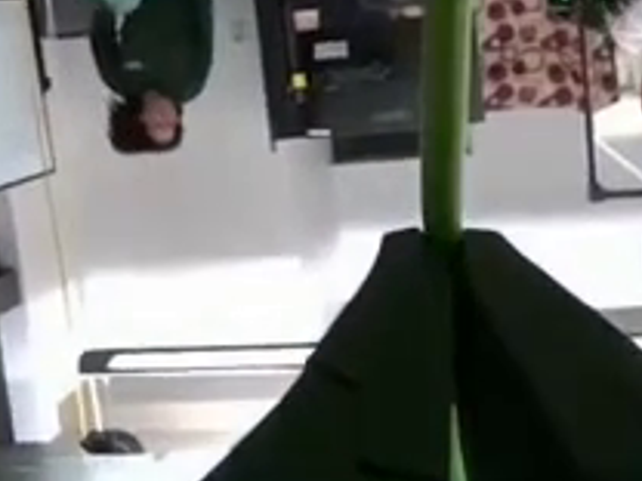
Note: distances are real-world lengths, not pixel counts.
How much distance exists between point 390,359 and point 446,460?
0.042 ft

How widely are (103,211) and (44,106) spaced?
0.61 meters

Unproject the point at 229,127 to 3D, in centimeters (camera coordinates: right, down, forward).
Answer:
(-45.0, -56.1, 492.0)

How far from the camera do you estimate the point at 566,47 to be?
10.815ft

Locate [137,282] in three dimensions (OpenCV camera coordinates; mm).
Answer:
(-925, 198, 5107)

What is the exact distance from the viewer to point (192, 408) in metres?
4.48

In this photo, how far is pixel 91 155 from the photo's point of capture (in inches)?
198.13

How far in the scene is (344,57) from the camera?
9.124 ft

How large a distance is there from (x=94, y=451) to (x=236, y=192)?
1363 millimetres

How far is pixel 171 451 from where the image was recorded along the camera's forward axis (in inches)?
178.25

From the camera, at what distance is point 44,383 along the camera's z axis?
5.21m

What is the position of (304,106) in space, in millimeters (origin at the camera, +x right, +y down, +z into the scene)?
(-48, -374, 2757)

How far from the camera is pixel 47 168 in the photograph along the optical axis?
4.86 metres

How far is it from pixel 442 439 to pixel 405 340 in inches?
0.55

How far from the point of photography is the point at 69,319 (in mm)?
5159

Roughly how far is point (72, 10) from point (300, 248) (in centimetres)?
164.9

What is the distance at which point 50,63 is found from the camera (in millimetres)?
4960
